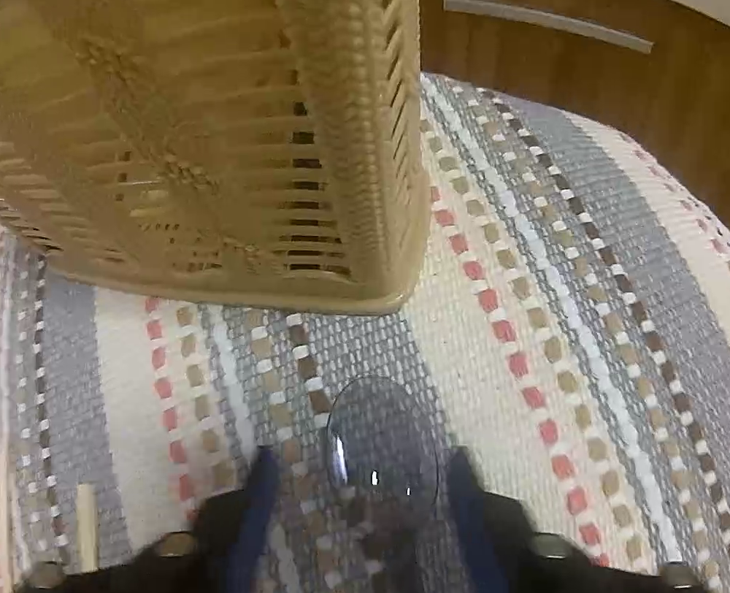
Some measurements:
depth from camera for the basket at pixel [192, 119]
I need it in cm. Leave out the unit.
8.4
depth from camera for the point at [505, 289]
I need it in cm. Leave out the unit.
16.0
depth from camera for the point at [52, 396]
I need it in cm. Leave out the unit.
16.2
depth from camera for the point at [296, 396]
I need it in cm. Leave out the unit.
15.1
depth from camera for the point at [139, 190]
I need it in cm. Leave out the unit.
10.9
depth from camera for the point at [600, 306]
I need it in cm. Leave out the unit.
15.2
